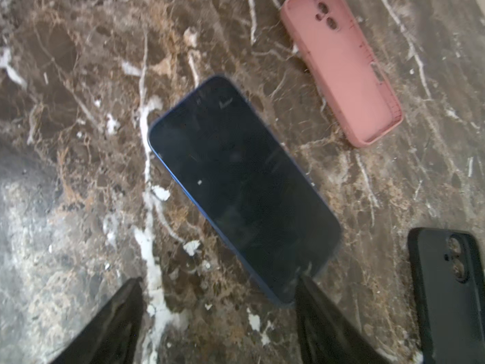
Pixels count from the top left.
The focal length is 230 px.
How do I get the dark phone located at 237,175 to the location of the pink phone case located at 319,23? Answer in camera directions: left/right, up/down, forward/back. Right by 0.089 meters, up by 0.139 meters, forward by 0.068 meters.
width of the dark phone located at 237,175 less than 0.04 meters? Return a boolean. False
